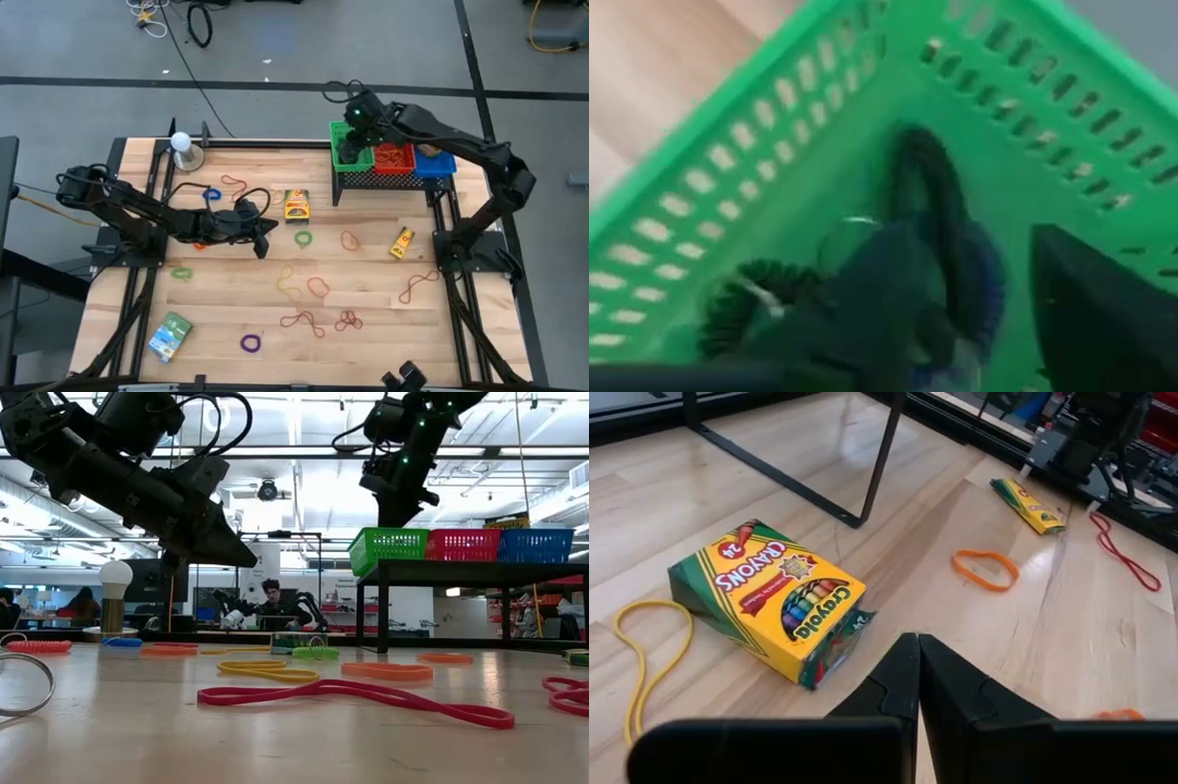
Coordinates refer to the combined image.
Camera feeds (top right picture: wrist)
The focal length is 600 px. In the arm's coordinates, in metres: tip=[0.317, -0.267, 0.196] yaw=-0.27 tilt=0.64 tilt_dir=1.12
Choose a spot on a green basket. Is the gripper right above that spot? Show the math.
Green basket: pixel (1116, 150)
Going straight down, the gripper lands at: (935, 266)
Error right in the image ~ 0.046 m
Error up in the image ~ 0.029 m
Image right, in the arm's axes = (cos(yaw), sin(yaw)) = (cos(-0.27), sin(-0.27)) = (0.964, -0.267)
Image up, in the arm's axes = (-sin(yaw), cos(yaw)) = (0.267, 0.964)
Move = error right * image right + error up * image up = 0.046 * (0.964, -0.267) + 0.029 * (0.267, 0.964) = (0.052, 0.016) m
New position = tip + move = (0.317, -0.267) + (0.052, 0.016) = (0.369, -0.251) m
Distance to move = sqrt(0.052**2 + 0.016**2) = 0.054 m
Lined up (within 0.02 m)? 0.054 >= 0.02, so no
